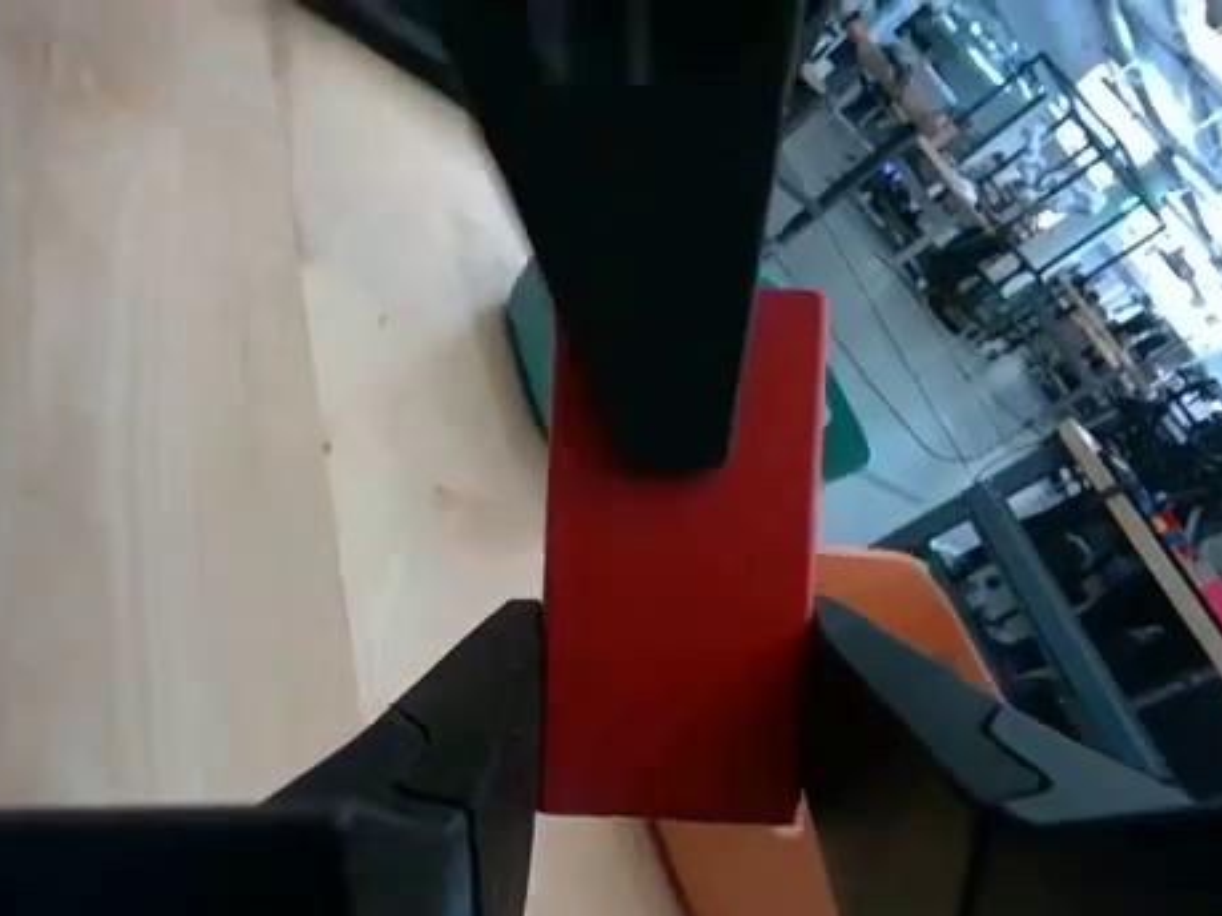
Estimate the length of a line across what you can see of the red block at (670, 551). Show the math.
True size ≈ 2.9 cm
Endpoints: (545, 545), (814, 558)
Apparent size = √((814 - 545)² + (558 - 545)²) = 269 px
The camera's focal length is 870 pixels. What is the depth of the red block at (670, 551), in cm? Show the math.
Distance from the camera = focal length × true size / apparent size = 870 × 2.9 / 269 = 9.4 cm
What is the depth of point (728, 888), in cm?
28.7
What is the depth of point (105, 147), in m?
0.30
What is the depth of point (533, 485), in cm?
38.0
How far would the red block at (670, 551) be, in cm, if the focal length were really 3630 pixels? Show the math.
Distance from the camera = focal length × true size / apparent size = 3630 × 2.9 / 269 = 39.1 cm
